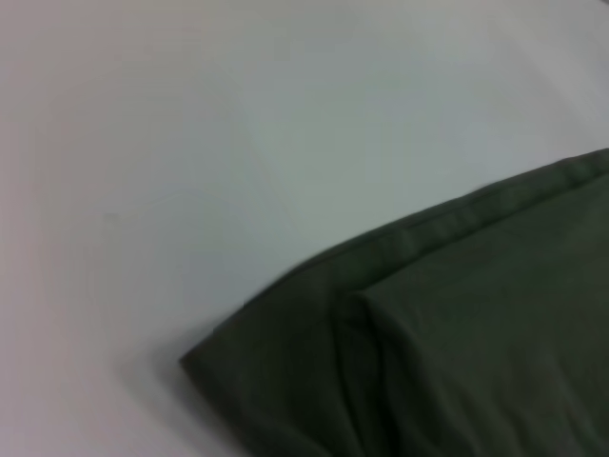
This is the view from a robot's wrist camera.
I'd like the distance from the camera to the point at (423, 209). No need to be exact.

It's 30 cm away.

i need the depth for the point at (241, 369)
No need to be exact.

19 cm.

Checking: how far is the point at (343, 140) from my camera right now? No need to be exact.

30 cm, roughly.

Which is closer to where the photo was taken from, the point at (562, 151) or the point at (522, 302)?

The point at (522, 302) is in front.

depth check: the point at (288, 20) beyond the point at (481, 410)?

Yes.

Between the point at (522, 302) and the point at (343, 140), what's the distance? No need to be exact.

Best guess: 12 cm.

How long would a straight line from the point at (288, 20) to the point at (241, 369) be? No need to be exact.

roughly 22 cm

